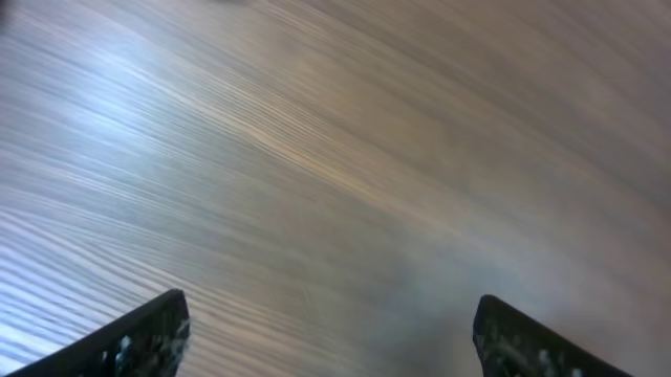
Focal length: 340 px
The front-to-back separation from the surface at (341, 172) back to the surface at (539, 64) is six centimetres.
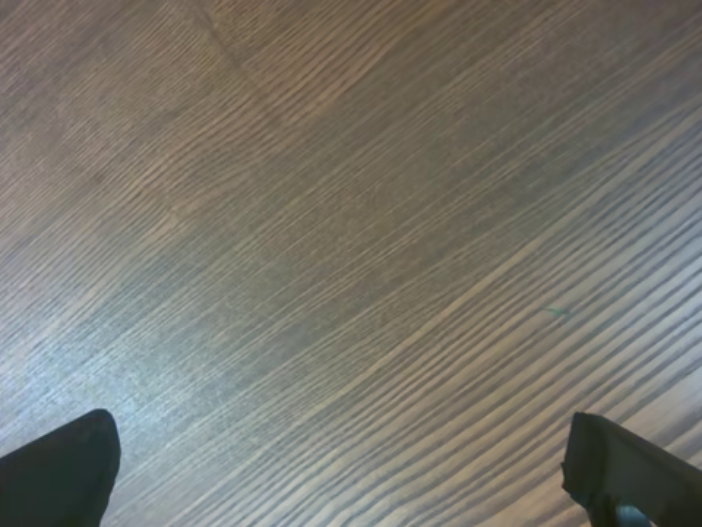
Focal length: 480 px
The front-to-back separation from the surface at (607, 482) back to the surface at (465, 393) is seventeen centimetres.
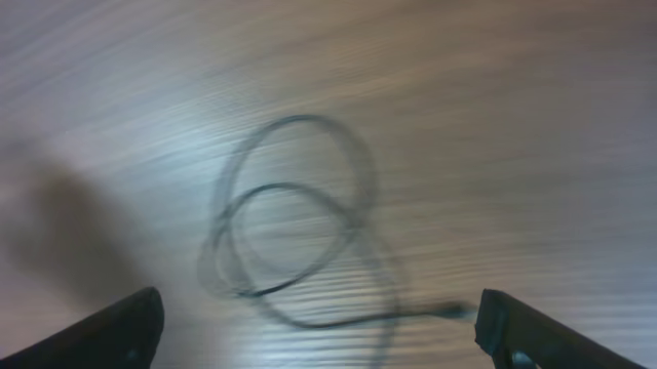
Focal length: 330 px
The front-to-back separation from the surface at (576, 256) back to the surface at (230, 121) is six centimetres.
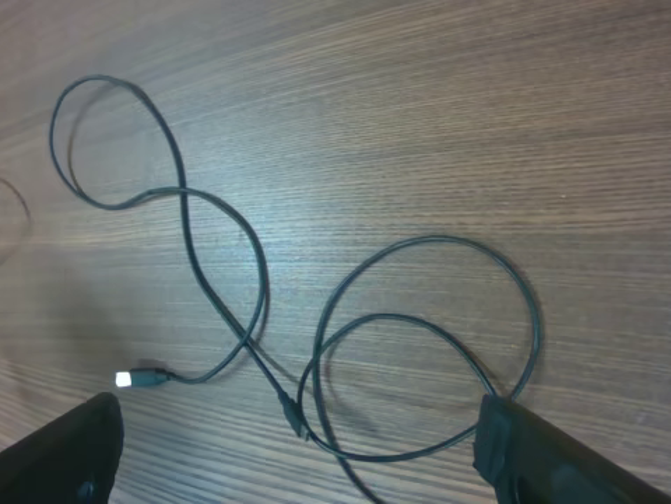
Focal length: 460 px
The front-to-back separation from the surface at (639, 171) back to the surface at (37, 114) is twenty-two centimetres.
